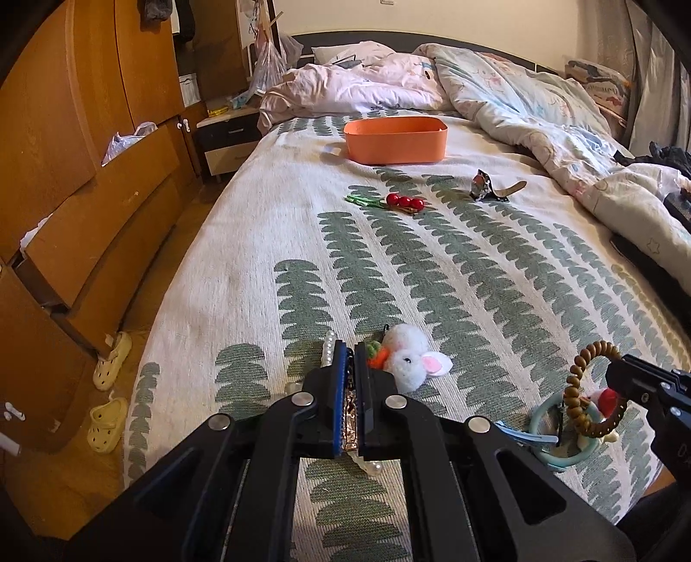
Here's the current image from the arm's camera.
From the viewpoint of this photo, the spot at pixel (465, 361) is 19.6 centimeters away.
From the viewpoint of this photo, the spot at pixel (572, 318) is 19.2 centimeters away.
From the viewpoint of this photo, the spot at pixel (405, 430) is 6.5 centimeters away.
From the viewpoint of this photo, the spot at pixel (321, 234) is 31.6 centimeters away.
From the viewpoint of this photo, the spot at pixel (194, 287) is 27.1 centimeters away.
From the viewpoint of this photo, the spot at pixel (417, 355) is 17.4 centimeters away.
